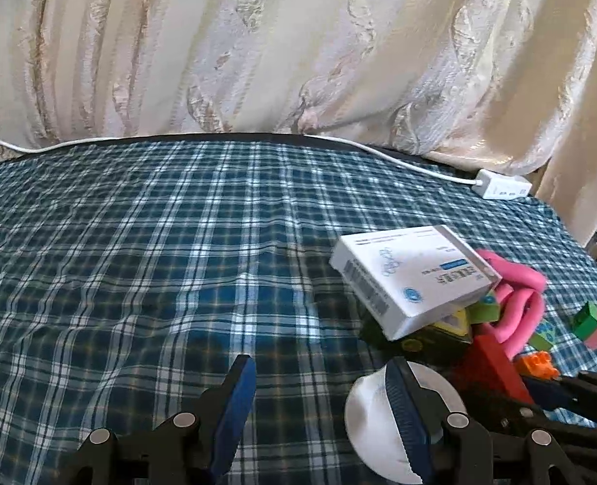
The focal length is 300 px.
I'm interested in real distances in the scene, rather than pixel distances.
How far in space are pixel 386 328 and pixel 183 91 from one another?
436 mm

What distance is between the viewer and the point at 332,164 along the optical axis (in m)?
0.406

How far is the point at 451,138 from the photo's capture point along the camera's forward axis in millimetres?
473

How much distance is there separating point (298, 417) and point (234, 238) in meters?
0.152

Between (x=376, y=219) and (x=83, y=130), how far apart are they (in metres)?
0.489

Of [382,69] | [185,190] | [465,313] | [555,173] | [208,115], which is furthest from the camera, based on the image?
[555,173]

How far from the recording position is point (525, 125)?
0.387 meters

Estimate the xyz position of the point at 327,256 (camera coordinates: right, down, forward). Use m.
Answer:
(0.023, 0.011, 0.239)

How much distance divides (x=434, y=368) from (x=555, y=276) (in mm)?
277

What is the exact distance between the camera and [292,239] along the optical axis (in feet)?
0.815

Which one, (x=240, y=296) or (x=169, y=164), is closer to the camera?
(x=240, y=296)

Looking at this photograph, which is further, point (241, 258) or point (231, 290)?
point (241, 258)

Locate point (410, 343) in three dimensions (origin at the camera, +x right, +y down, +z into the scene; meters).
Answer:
(0.065, 0.058, 0.160)

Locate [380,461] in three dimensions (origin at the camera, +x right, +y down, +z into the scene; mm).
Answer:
(33, 90, 97)

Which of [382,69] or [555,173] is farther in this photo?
[555,173]

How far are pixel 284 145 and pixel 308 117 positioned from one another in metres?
0.065

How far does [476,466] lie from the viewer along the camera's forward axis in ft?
0.152

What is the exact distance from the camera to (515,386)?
4.75 inches

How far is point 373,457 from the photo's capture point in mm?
98

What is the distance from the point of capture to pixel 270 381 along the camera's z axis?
0.145 meters

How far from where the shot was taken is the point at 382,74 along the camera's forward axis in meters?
0.387

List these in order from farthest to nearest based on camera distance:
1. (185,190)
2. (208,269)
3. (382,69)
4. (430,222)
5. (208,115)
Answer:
(208,115) → (382,69) → (430,222) → (185,190) → (208,269)

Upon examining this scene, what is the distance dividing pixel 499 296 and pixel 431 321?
104 millimetres
